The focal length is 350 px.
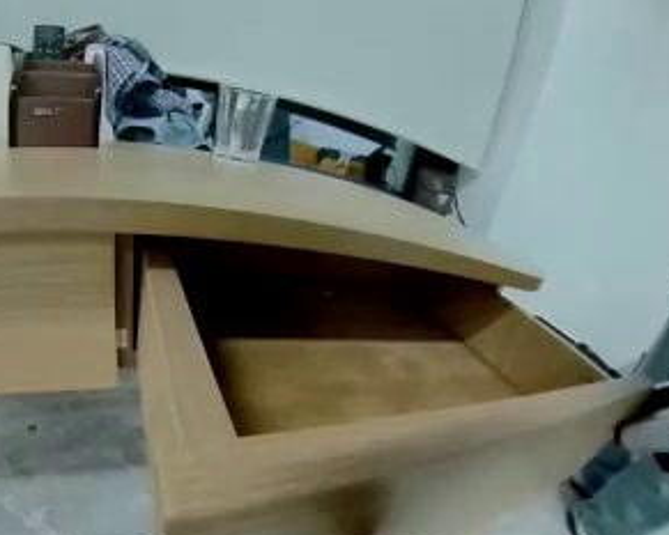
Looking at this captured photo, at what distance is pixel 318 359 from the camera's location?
0.824 ft

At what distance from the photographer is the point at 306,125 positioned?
132.1 cm

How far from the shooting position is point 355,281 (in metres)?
0.422

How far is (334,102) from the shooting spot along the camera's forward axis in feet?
3.513

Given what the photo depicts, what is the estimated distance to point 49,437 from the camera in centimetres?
39.3

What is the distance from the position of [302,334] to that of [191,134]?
0.689 metres

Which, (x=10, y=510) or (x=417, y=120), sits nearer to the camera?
(x=10, y=510)

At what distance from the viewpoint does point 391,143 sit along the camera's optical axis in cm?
157.7

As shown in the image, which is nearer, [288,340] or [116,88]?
[288,340]

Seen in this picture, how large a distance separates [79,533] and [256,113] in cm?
62.5

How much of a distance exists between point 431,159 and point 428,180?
0.109 metres

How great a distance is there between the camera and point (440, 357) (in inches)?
12.88

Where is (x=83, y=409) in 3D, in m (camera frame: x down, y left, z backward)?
(0.235, 0.444, -0.475)

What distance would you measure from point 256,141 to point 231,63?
1.904 ft

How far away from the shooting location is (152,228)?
0.486ft

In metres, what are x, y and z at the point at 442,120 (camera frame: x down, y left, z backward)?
(-0.515, -0.379, -1.252)
